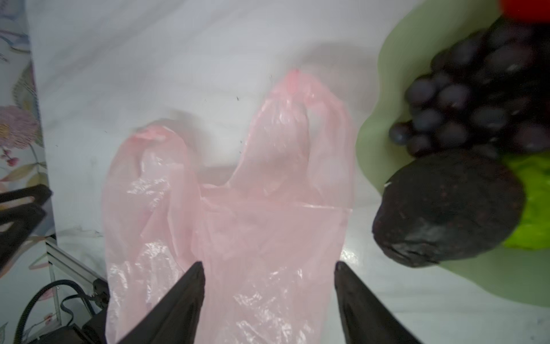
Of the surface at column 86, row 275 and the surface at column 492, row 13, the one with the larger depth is the surface at column 86, row 275.
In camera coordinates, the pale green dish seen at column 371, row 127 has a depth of 154 millimetres.
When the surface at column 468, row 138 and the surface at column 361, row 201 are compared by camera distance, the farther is the surface at column 361, row 201.
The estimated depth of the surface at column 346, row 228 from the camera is 231 millimetres.
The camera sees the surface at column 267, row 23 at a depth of 221 millimetres.
